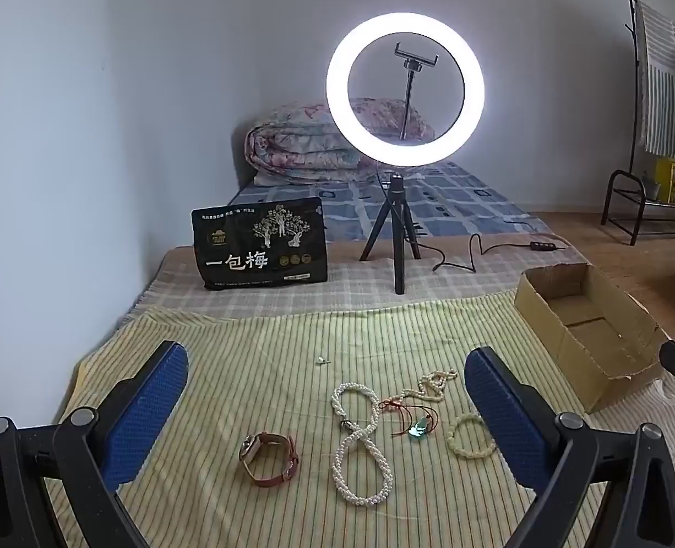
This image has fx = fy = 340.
Prompt: By what amount is the spot at pixel 172,80 deeper than the spot at pixel 352,436?
Response: Close to 33.1 cm.

Prompt: Identify the one closer to the camera: the spot at pixel 131,85 or the spot at pixel 203,418.
Response: The nearer one is the spot at pixel 203,418.

Prompt: How far does the spot at pixel 298,431 lie from the point of view of this shot?
Response: Maybe 33.8 cm.

Prompt: farther from camera: the spot at pixel 170,515 than the spot at pixel 421,348? Reply YES or NO.
Response: NO

Prompt: Between the spot at pixel 172,80 and the spot at pixel 298,431, how far is it?
Response: Looks like 79.2 cm.

